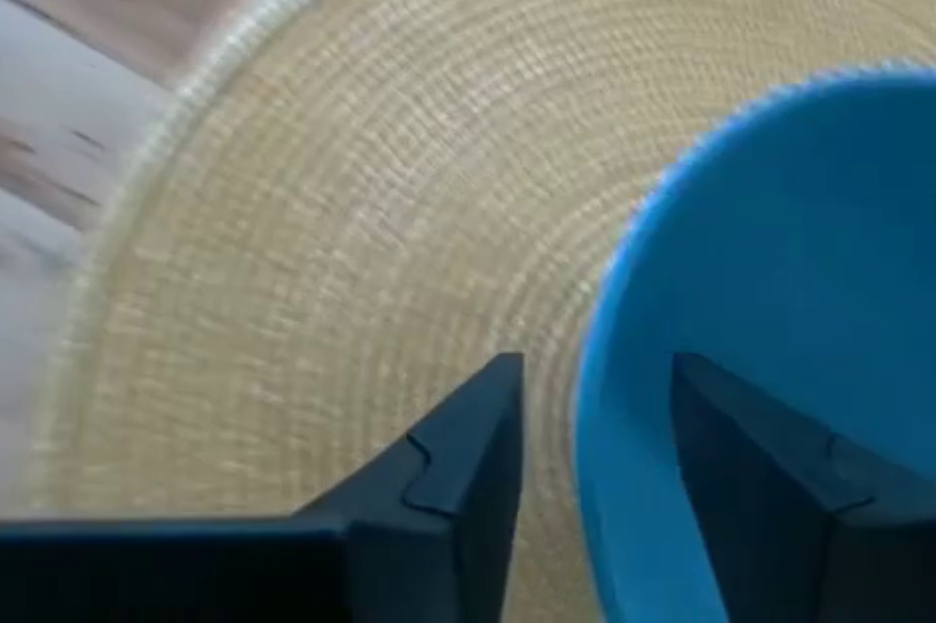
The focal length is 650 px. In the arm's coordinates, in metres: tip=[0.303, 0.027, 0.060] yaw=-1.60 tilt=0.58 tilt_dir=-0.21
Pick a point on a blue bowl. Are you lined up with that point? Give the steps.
Blue bowl: pixel (893, 324)
Where the gripper would land: (554, 387)
Offset right in the image: about 0.072 m
Offset up in the image: about 0.013 m
Image right, in the arm's axes = (cos(yaw), sin(yaw)) = (cos(-1.60), sin(-1.60)) = (-0.029, -1.000)
Image up, in the arm's axes = (-sin(yaw), cos(yaw)) = (1.000, -0.029)
Move = offset right * image right + offset up * image up = 0.072 * (-0.029, -1.000) + 0.013 * (1.000, -0.029) = (0.011, -0.072) m
New position = tip + move = (0.303, 0.027) + (0.011, -0.072) = (0.314, -0.045) m
Distance to move = sqrt(0.011^2 + (-0.072)^2) = 0.073 m
Lined up (within 0.02 m)? 0.073 >= 0.02, so no
